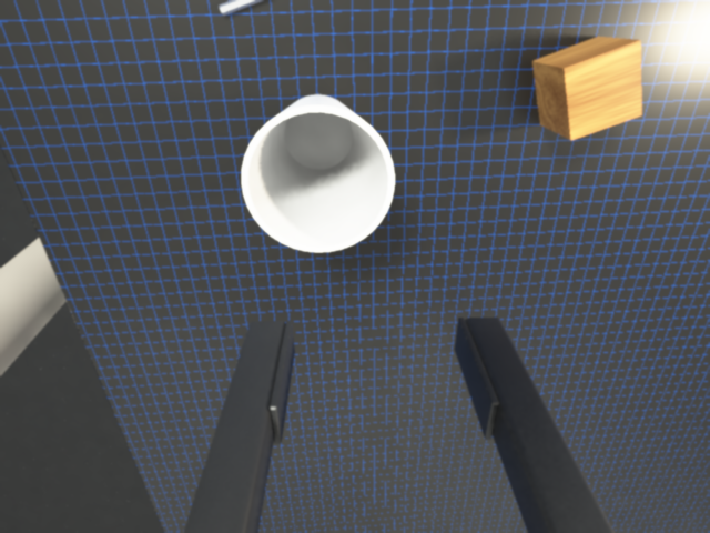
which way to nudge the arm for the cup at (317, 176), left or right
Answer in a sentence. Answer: Relative to my fingers, the cup at (317, 176) is on my left.
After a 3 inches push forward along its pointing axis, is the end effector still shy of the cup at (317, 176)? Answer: Yes
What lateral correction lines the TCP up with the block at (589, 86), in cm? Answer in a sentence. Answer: The side offset from the fingertips to the block at (589, 86) works out to 14.3 centimeters to the right.
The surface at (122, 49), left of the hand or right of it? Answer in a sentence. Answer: The surface at (122, 49) is positioned to the gripper's left.
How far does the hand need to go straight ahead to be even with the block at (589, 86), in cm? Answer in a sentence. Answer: To be level with the block at (589, 86), the gripper must still advance 16.1 centimeters.
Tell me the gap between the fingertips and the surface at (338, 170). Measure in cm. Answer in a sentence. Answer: The Euclidean distance from the gripper fingertips to the surface at (338, 170) is 18.7 centimeters.
